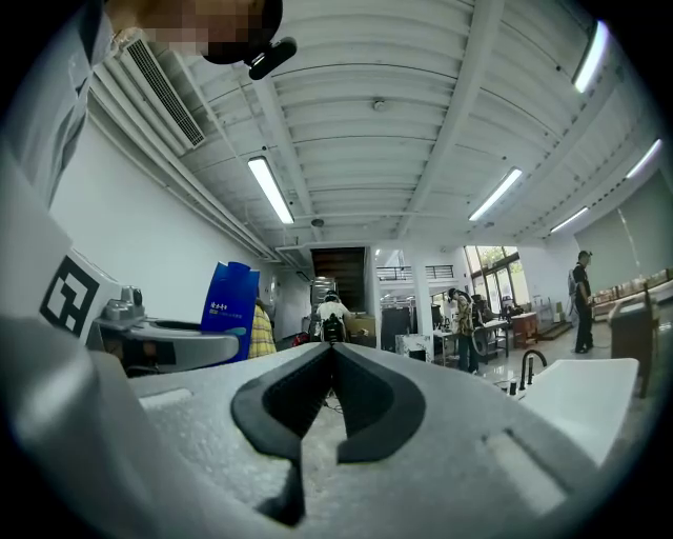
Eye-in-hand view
Point x=274, y=270 — depth?
(1) 460 cm (2) 225 cm (3) 322 cm
1
depth of point x=262, y=163
(1) 87 cm (2) 132 cm
2
what depth is point x=299, y=200 at
(1) 143 cm (2) 395 cm (3) 238 cm
3
Depth reading at point x=371, y=231?
(1) 553 cm (2) 327 cm
2
Give me the depth of point x=353, y=240.
(1) 329 cm (2) 504 cm (3) 774 cm
1
Need depth of point x=323, y=235 from the camera.
(1) 168 cm (2) 341 cm
2
Work out how far point x=231, y=237 is from the camera's viewpoint.
(1) 295 cm (2) 139 cm
1
